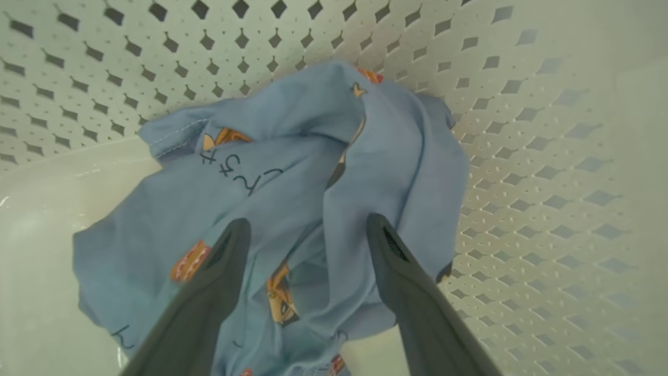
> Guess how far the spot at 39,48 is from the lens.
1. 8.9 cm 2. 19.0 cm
1. 8.9 cm
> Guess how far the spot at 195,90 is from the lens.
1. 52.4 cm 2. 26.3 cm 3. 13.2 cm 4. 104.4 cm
3. 13.2 cm
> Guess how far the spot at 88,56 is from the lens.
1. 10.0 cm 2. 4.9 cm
1. 10.0 cm
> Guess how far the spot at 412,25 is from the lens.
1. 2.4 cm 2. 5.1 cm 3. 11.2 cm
3. 11.2 cm
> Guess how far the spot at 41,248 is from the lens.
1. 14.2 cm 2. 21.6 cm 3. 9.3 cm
1. 14.2 cm
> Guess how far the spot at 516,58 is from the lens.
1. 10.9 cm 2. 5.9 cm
1. 10.9 cm
